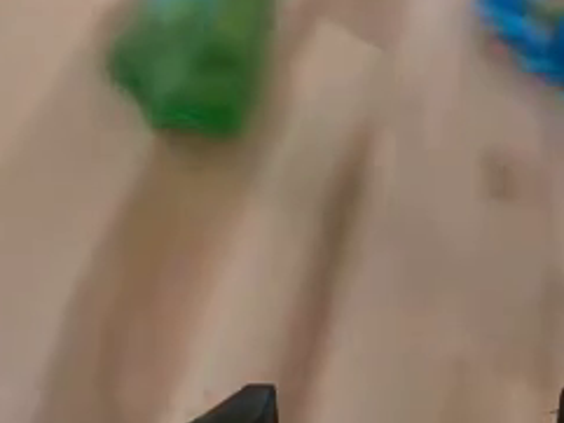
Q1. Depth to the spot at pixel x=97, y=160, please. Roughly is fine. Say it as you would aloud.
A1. Two hundred ninety-two millimetres.

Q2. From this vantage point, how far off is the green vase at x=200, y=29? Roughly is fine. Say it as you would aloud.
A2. Two hundred eighty-seven millimetres.

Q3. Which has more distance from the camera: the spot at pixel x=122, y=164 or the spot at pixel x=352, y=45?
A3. The spot at pixel x=352, y=45.

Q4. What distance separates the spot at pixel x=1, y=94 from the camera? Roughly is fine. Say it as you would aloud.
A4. Two hundred ninety-five millimetres.

